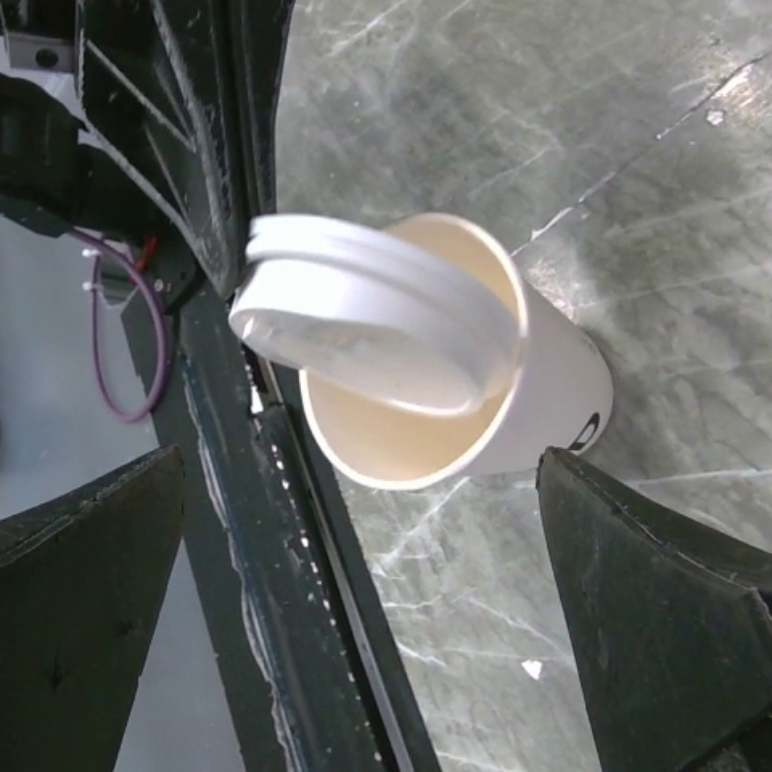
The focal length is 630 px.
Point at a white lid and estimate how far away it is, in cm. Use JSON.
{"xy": [349, 304], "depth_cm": 15.0}
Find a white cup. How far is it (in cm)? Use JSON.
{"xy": [557, 401], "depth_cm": 20.4}
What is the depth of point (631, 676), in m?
0.10
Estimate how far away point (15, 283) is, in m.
0.72
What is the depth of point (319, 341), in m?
0.17
